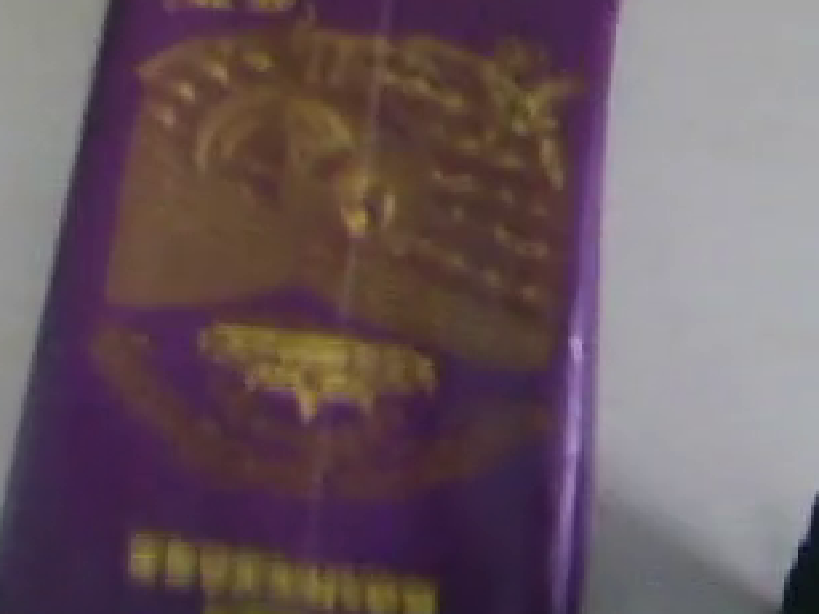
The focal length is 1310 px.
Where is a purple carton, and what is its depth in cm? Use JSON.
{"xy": [340, 230], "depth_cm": 11.1}
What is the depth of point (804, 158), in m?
0.14
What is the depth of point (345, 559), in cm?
10.3
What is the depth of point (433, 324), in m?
0.11
